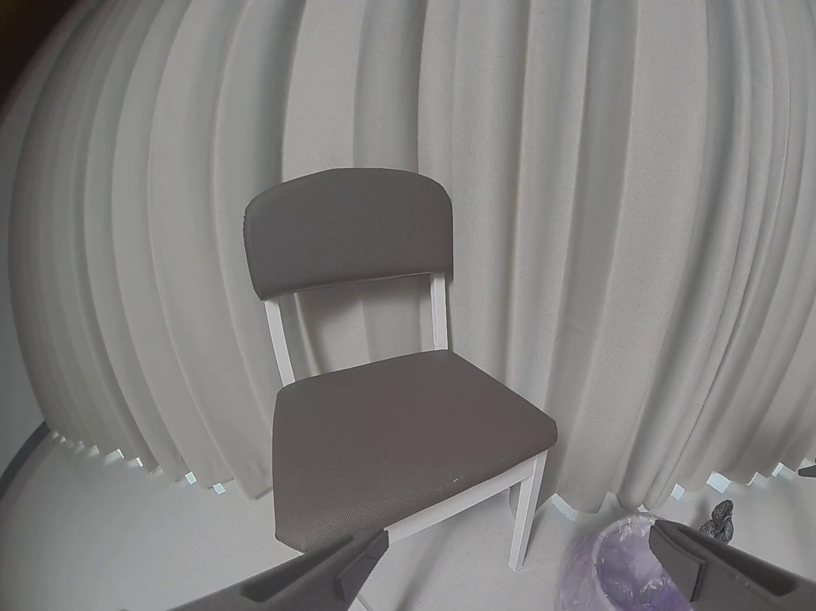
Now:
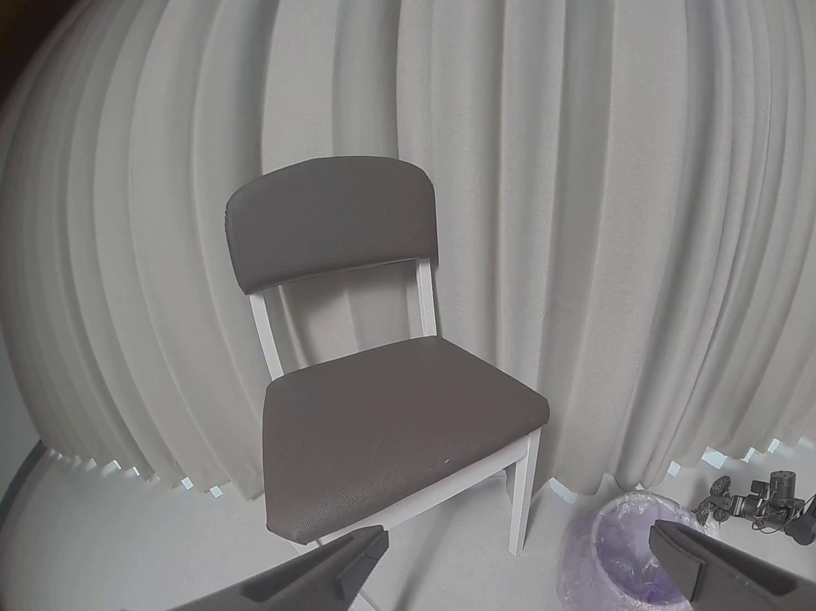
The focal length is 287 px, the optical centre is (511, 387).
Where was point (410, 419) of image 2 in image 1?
[420, 436]
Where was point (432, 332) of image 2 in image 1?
[443, 346]
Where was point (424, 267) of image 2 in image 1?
[438, 281]
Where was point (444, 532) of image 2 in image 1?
[445, 543]
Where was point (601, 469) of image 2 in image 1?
[604, 487]
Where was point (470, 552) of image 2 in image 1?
[470, 564]
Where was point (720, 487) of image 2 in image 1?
[722, 512]
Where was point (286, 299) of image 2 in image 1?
[301, 306]
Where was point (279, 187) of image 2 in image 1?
[298, 196]
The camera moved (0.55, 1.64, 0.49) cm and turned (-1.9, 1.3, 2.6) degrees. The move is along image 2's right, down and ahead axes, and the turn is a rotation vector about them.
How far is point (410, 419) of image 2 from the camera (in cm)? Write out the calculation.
Match in image 1: (420, 436)
Lens distortion: small
With the camera's turn undone = (420, 436) rotated by (1.9, -1.3, -2.6) degrees = (415, 431)
Parallax in y = 431 - 419 = 12 px
Pixels from centre = 431 - 387 = 44 px
Depth = (focal length * move down - pixels from centre * move ahead) / parallax = (287 * 1.64 - 44 * 0.49) / 12 = (470.68 - 21.56) / 12 = 449.12 / 12 = 37.4 cm
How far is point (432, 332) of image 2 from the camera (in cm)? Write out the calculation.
Match in image 1: (443, 346)
Lens distortion: small
With the camera's turn undone = (443, 346) rotated by (1.9, -1.3, -2.6) degrees = (434, 339)
Parallax in y = 339 - 332 = 7 px, too small to triangulate
Depth by eye: about 64.9 cm
